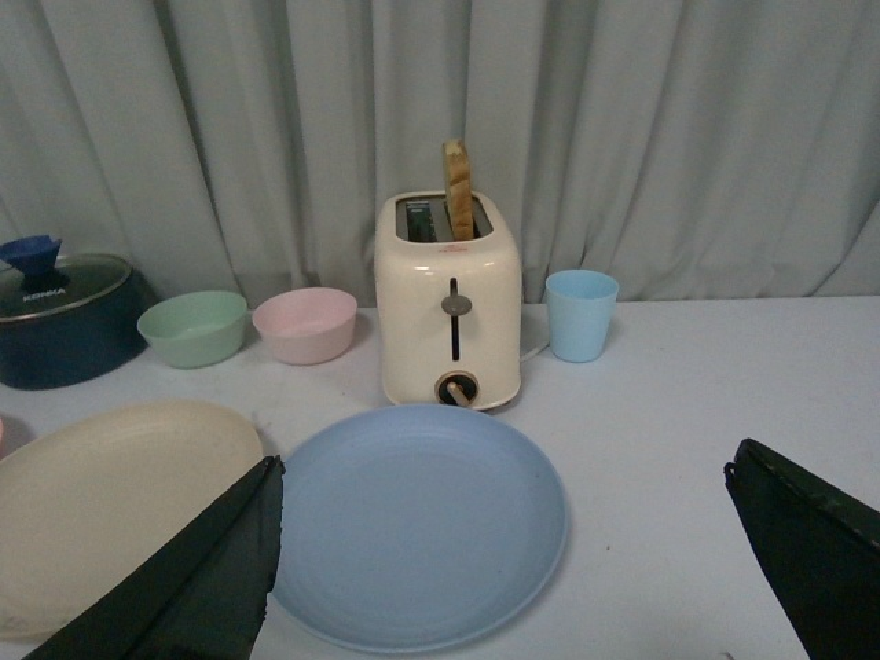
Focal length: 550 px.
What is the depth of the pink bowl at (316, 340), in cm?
61.1
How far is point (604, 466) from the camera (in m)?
0.46
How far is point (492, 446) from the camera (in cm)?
46.6
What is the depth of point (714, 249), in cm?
66.8
